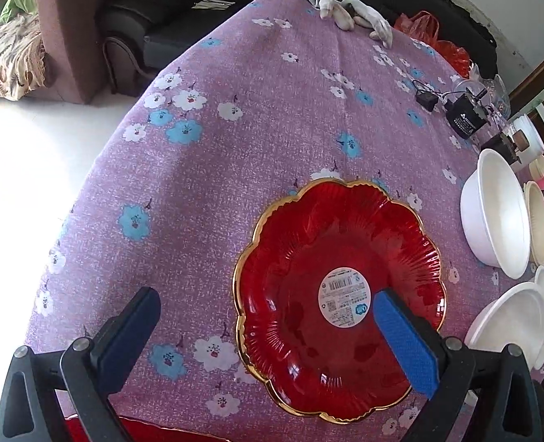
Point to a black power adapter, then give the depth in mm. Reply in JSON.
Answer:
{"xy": [466, 119], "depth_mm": 280}

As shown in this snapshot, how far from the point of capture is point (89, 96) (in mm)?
937

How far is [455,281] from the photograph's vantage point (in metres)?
0.20

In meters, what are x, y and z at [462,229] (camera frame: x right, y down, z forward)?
(0.220, 0.011, 0.231)

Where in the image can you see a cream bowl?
[540, 222]

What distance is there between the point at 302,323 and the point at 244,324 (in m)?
0.05

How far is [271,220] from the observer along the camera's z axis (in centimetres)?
14.8

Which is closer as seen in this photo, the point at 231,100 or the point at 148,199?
the point at 148,199

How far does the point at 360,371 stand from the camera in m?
0.15

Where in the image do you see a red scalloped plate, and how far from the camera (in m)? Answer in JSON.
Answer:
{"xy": [340, 267], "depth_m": 0.178}

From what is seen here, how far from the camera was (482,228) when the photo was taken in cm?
18.5

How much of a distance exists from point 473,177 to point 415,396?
0.766 ft

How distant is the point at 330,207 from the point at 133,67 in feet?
3.91

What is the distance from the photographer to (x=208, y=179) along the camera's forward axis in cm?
16.8

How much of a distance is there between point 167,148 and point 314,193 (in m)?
0.11

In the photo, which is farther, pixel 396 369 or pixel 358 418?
pixel 396 369

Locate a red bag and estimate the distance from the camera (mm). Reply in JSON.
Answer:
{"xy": [429, 28], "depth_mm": 641}

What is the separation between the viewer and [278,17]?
0.903 feet

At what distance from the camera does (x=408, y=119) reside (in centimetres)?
26.8

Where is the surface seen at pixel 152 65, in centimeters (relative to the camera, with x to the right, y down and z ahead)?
(-51.1, -66.2, 84.4)

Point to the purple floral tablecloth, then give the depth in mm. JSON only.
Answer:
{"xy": [227, 144], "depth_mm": 181}

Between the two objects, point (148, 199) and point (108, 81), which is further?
point (108, 81)
